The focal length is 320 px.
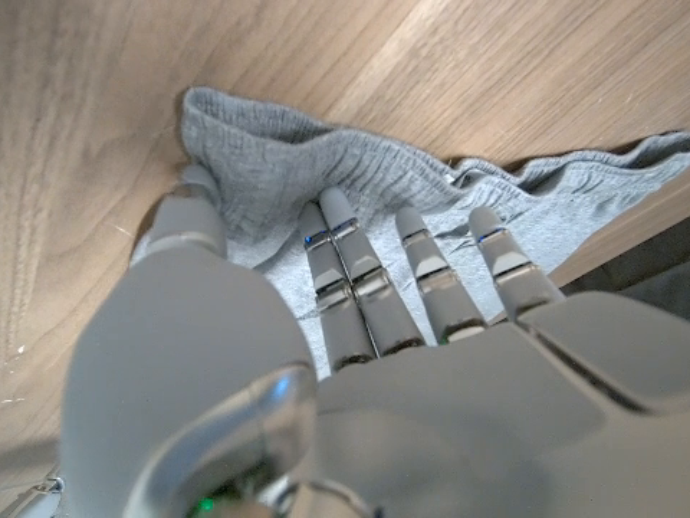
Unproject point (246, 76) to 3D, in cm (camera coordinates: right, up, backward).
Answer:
(-3.8, 6.4, -12.2)

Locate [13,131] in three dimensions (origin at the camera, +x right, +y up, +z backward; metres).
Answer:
(-0.115, 0.041, -0.102)

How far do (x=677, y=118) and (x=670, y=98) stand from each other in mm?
40

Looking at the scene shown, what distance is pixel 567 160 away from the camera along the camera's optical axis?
0.248m

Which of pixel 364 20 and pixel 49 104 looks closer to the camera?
pixel 49 104

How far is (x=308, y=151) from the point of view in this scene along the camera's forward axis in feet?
0.459

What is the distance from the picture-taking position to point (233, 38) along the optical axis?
0.111 m

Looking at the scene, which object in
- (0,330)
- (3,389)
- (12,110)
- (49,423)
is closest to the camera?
(12,110)

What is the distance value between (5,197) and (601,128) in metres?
0.348

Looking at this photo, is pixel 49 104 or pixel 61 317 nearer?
pixel 49 104

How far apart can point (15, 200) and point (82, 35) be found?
73mm

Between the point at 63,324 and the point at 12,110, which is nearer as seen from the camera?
the point at 12,110

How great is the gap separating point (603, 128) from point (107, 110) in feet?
0.996

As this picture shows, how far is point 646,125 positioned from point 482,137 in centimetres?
16.2

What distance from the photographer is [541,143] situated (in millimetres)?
233

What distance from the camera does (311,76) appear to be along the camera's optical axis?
0.132 metres

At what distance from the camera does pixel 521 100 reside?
0.634 ft

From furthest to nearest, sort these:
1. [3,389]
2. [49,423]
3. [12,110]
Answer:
[49,423], [3,389], [12,110]

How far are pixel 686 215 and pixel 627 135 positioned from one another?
379 millimetres

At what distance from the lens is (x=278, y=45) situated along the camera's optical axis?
0.118m

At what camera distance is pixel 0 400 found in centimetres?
21.8

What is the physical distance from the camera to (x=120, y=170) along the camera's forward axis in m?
0.127

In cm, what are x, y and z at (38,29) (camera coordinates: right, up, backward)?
(-8.9, 6.1, -8.7)
